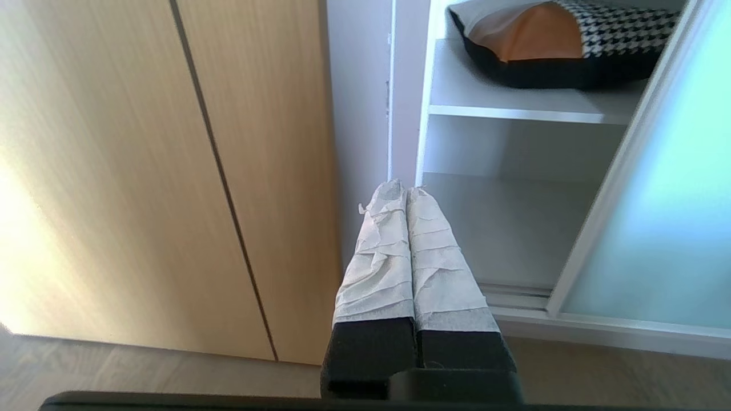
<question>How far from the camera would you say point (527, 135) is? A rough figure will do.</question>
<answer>48 in.</answer>
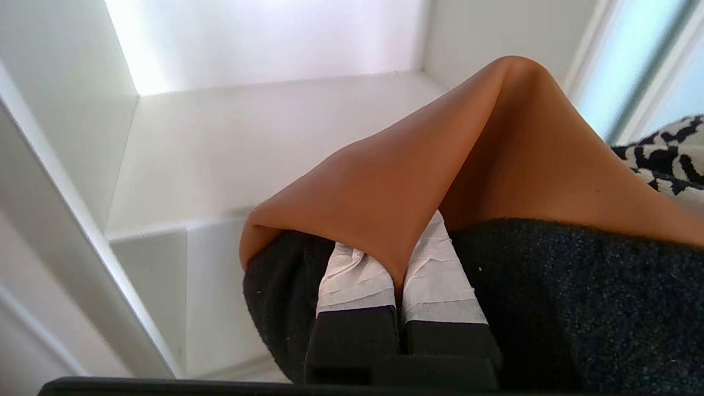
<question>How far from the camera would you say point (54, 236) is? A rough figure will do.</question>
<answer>17 in.</answer>
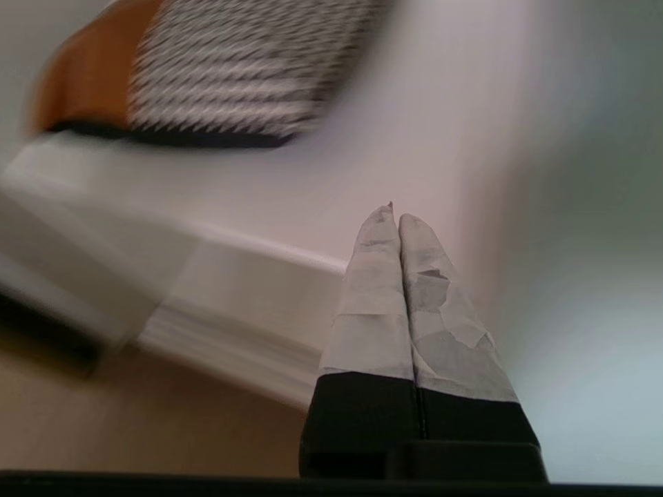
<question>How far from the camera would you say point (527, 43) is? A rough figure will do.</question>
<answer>23 in.</answer>
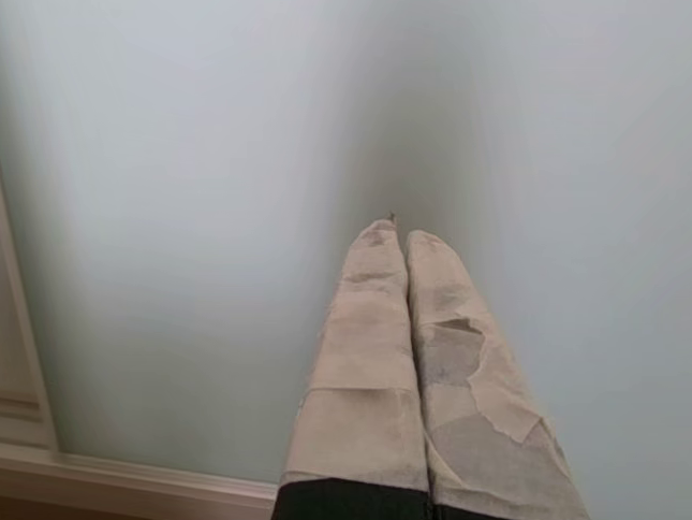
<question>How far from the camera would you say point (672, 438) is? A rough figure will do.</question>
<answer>30 in.</answer>
